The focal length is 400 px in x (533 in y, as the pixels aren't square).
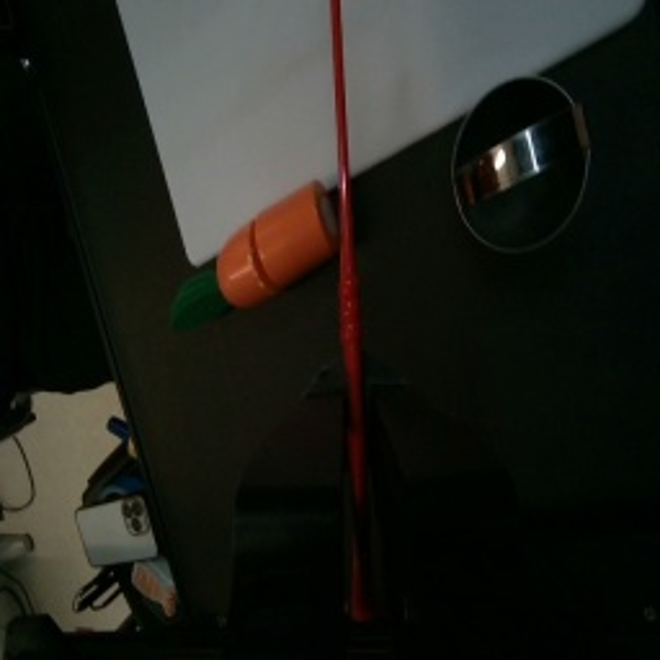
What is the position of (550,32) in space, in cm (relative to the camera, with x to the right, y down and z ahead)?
(9.9, -10.1, 18.1)

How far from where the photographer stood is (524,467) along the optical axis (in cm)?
21.9

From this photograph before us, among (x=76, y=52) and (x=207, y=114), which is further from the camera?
(x=76, y=52)

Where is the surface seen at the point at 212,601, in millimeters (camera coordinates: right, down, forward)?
(-99, 168, 332)

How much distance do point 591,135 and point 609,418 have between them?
0.338 ft

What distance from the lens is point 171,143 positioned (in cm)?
27.4

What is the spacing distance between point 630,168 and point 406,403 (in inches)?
6.10

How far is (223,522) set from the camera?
12.32 inches

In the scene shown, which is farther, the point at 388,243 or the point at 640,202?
the point at 388,243

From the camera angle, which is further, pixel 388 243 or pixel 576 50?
pixel 388 243

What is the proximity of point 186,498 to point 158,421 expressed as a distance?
2.05 inches

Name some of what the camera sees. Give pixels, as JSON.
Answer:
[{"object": "red knife", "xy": [349, 295]}]

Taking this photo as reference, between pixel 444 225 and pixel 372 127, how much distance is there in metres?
0.06

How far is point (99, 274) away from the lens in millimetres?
323

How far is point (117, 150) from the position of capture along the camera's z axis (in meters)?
0.29

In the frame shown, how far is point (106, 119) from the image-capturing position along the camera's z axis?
29.4 cm

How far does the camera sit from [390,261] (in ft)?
0.75

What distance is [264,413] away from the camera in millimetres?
281
